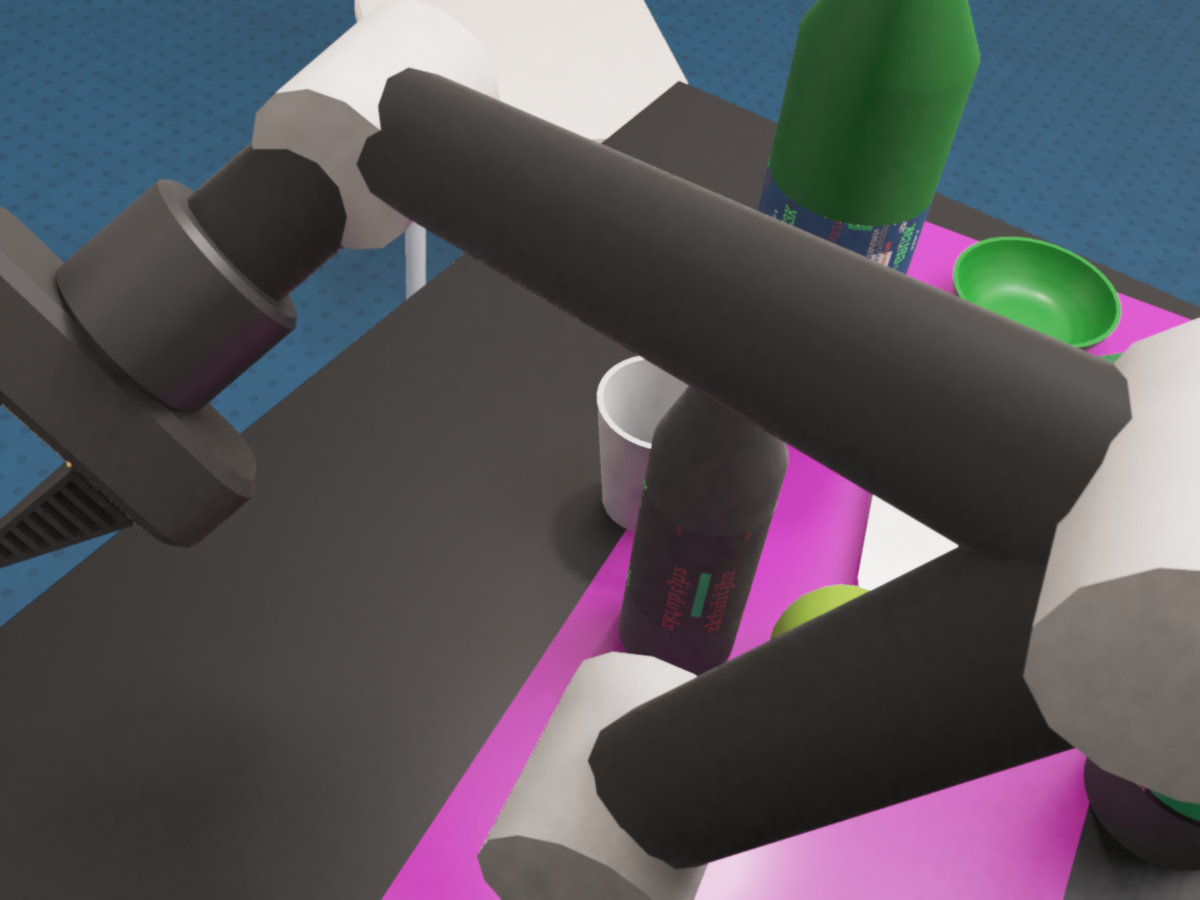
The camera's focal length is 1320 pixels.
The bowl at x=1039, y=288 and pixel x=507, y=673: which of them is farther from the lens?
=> bowl at x=1039, y=288
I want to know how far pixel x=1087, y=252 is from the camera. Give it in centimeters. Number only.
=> 246.9
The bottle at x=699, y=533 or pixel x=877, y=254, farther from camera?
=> pixel x=877, y=254
